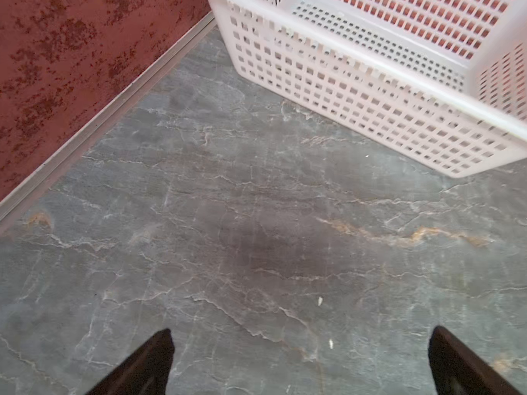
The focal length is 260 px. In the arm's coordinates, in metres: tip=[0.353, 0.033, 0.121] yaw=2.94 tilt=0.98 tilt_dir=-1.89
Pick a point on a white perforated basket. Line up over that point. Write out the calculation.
White perforated basket: pixel (374, 98)
Spot straight below the gripper: (272, 346)
Gap right in the picture ≈ 0.074 m
Gap up in the picture ≈ 0.176 m
Picture right, in the arm's axes = (cos(yaw), sin(yaw)) = (cos(2.94), sin(2.94)) = (-0.980, 0.200)
Picture up, in the arm's axes = (-sin(yaw), cos(yaw)) = (-0.200, -0.980)
Move = gap right · picture right + gap up · picture up = 0.074 · (-0.980, 0.200) + 0.176 · (-0.200, -0.980) = (-0.108, -0.158) m
Goal = tip + move = (0.353, 0.033) + (-0.108, -0.158) = (0.245, -0.125) m
Length of the move = √((-0.108)² + (-0.158)²) = 0.191 m
Lined up before moving (within 0.02 m)? 0.191 ≥ 0.02, so no
